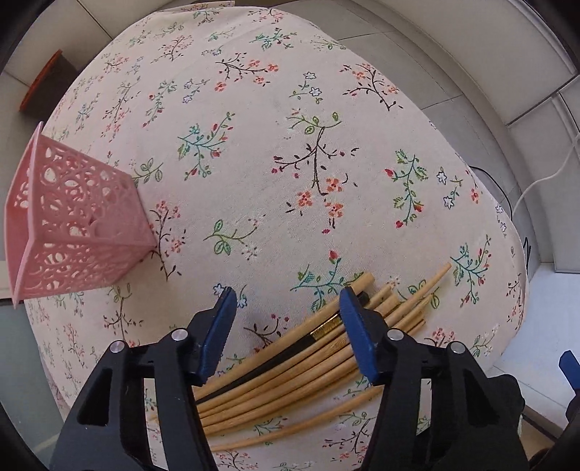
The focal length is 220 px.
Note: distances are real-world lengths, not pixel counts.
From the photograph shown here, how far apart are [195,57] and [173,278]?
20.5 cm

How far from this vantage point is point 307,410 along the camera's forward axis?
127 millimetres

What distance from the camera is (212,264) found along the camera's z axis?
137 mm

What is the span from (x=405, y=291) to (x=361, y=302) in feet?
0.102

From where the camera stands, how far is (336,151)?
0.447 feet

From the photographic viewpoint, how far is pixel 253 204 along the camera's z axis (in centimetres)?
13.7

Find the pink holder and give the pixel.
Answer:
(72,225)

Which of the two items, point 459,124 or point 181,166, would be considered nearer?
point 181,166

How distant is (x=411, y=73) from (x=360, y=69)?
1.542ft

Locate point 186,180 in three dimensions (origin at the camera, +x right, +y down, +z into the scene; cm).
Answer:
(-7.3, -4.0, 14.2)

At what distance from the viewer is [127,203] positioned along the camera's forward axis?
0.125 metres

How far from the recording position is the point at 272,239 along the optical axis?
0.136 meters

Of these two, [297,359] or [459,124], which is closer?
[297,359]

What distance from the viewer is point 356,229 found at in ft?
0.436

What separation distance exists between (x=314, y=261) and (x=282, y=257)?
0.019m

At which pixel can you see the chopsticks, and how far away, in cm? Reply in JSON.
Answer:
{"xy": [290, 366], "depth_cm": 12.5}

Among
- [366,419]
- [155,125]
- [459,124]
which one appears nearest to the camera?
[366,419]

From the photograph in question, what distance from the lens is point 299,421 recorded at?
126 millimetres

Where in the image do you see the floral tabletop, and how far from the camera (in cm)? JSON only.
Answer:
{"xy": [290, 163], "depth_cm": 13.8}

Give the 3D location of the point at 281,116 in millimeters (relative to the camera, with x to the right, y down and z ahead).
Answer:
(-6, -84, 140)
